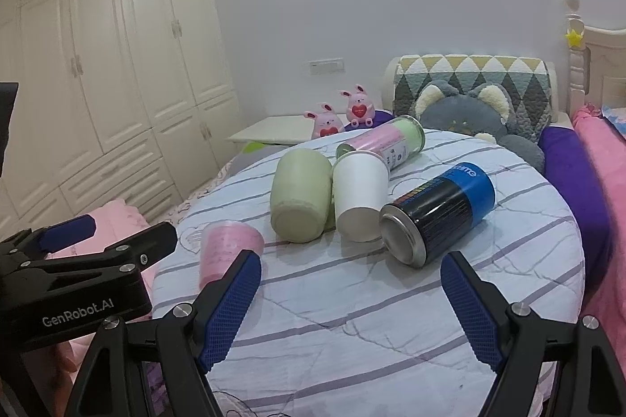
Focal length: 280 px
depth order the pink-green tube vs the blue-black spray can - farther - The pink-green tube.
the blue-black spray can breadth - 6 cm.
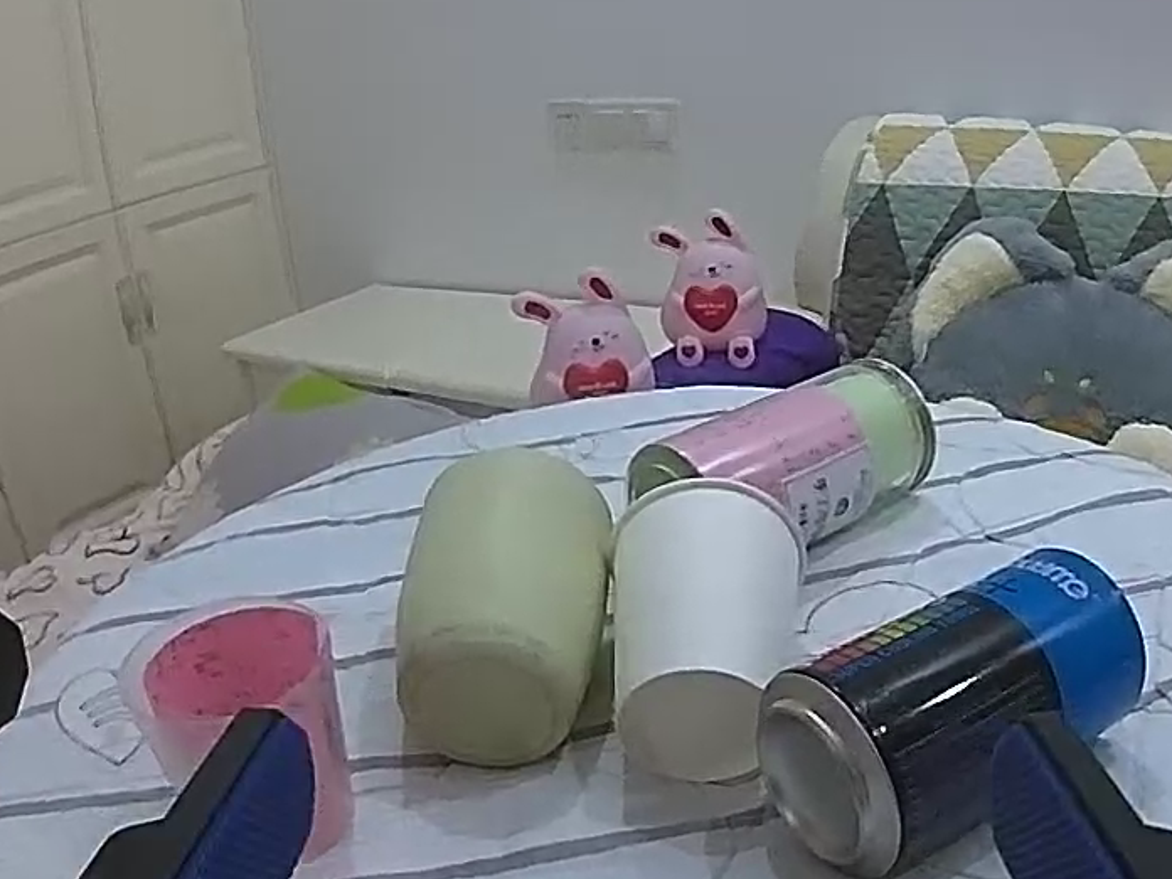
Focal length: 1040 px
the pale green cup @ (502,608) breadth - 7 cm.
